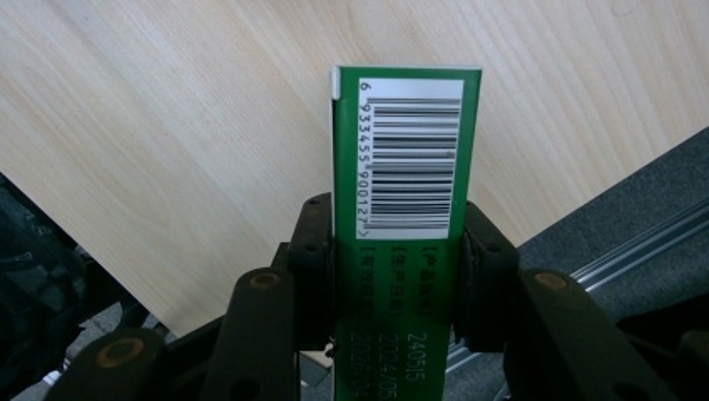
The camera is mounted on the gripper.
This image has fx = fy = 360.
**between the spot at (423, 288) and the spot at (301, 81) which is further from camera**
the spot at (301, 81)

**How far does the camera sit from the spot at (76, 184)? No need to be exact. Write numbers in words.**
twenty-four centimetres

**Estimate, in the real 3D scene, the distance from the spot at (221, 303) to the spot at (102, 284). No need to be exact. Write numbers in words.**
twenty centimetres

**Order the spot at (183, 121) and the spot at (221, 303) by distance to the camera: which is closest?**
the spot at (183, 121)

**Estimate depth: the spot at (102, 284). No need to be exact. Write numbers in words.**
thirty-eight centimetres

